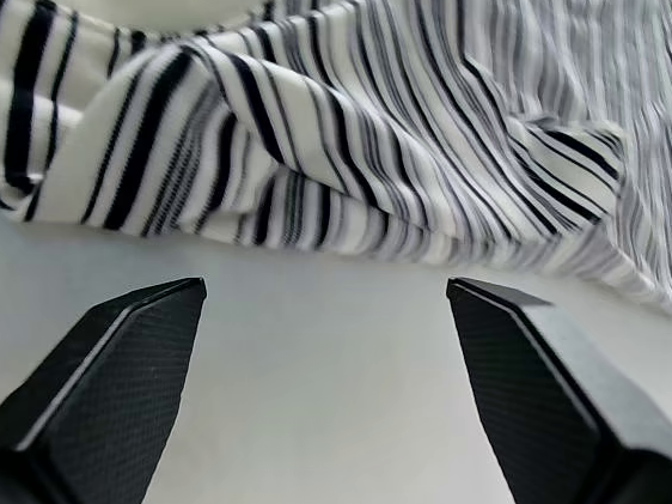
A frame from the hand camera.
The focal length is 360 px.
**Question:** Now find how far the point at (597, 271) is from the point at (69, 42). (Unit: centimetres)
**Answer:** 25.1 cm

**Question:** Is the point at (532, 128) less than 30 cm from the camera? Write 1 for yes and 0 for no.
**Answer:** 1

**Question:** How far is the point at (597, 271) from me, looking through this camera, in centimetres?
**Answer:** 20.5 cm

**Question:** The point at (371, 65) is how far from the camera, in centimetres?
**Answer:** 14.3 cm

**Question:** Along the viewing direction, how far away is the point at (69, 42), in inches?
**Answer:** 3.9 in

